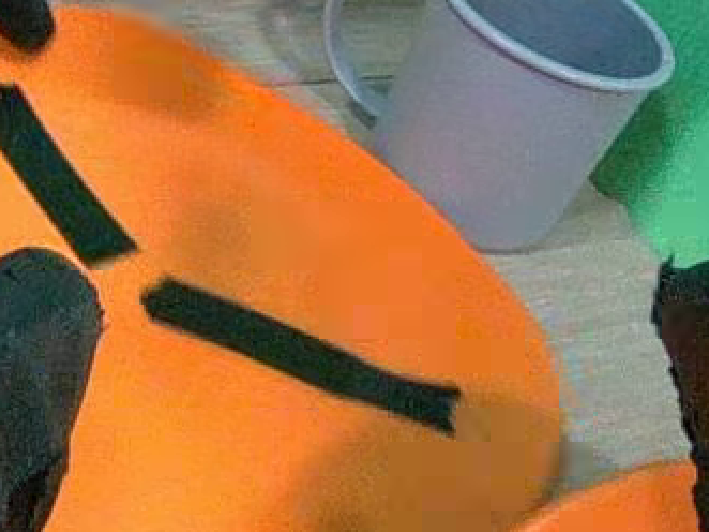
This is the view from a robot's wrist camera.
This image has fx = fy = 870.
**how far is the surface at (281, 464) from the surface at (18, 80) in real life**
15 centimetres.

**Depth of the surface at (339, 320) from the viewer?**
25 centimetres.

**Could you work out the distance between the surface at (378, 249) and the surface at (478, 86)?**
6 centimetres.

